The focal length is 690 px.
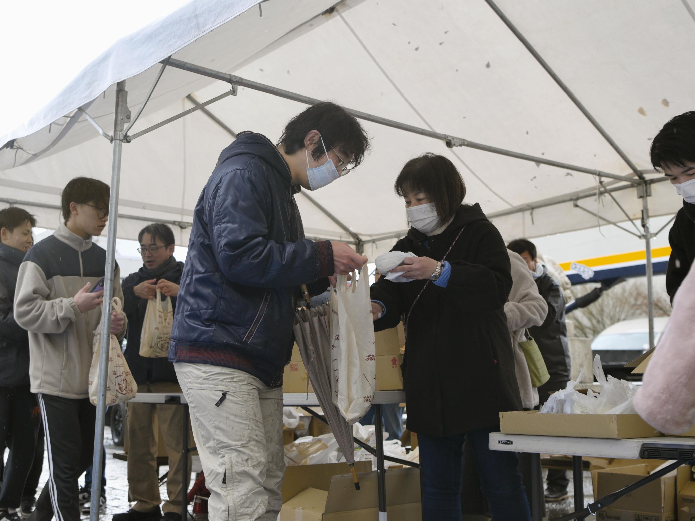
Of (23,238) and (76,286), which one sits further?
(23,238)

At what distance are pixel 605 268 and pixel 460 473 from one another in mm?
11019

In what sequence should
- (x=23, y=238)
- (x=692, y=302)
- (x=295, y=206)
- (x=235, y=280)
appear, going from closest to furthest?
1. (x=692, y=302)
2. (x=235, y=280)
3. (x=295, y=206)
4. (x=23, y=238)

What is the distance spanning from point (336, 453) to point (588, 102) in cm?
298

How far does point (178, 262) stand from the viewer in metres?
4.34

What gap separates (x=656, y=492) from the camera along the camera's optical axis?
9.67ft

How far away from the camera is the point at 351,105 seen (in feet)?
17.3

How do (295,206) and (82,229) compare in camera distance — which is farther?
(82,229)

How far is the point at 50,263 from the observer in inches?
122

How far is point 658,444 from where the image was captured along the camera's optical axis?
1896 mm

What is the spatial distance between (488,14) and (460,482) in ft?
9.89

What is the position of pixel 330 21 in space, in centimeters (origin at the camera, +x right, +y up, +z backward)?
(-12, 161, -471)

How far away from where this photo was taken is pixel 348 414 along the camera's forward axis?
2.24 metres

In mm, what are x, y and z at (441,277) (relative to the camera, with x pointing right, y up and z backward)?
(310, -56, -2321)

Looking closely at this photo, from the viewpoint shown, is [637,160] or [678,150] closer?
[678,150]

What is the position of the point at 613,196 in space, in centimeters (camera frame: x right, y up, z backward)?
(214, 51, -576)

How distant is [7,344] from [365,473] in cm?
191

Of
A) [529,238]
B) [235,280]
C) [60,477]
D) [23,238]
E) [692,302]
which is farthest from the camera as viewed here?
[529,238]

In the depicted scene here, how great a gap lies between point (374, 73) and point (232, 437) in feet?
11.9

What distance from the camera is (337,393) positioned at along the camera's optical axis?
233 cm

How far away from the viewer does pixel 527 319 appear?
3136 mm

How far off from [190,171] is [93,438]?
3.24m

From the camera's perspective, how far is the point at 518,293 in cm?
323
